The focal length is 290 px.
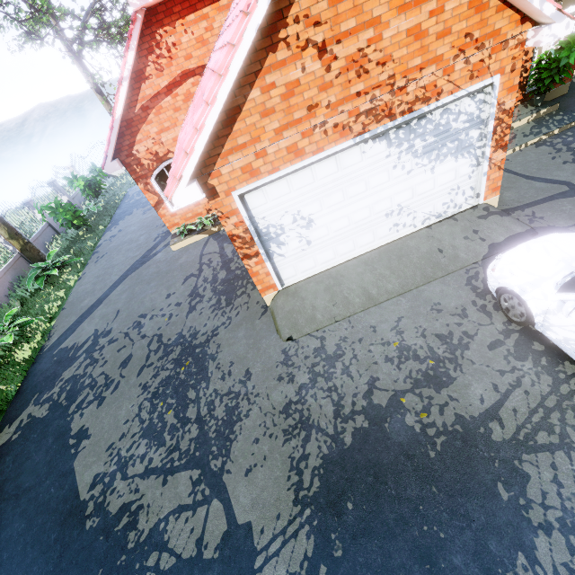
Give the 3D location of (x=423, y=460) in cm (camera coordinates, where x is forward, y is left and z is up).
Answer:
(390, -184, -234)

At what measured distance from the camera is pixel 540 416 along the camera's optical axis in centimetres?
383

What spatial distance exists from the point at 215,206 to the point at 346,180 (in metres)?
2.60

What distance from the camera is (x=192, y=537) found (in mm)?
4129

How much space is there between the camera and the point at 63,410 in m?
6.82

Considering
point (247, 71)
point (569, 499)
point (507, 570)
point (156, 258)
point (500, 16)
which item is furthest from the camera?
point (156, 258)

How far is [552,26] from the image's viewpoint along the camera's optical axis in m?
4.53

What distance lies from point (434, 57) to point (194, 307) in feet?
24.2

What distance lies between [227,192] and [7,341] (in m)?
9.32

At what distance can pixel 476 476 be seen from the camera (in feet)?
11.8

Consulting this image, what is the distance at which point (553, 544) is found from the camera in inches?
119

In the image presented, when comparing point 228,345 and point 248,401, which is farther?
point 228,345

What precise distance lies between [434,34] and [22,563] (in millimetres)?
10657

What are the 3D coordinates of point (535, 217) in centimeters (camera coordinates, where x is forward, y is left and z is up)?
(629, -544, 152)

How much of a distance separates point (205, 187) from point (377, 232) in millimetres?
3901

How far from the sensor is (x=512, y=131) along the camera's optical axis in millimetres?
8852

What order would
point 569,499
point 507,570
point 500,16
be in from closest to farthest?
1. point 507,570
2. point 569,499
3. point 500,16

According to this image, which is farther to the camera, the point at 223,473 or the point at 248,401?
the point at 248,401

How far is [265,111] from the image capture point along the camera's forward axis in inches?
179

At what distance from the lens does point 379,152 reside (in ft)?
18.1

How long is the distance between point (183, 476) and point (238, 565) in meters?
1.58

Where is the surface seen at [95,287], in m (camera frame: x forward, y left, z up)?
(10.90, 7.27, -0.02)

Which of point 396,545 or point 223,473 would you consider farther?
point 223,473
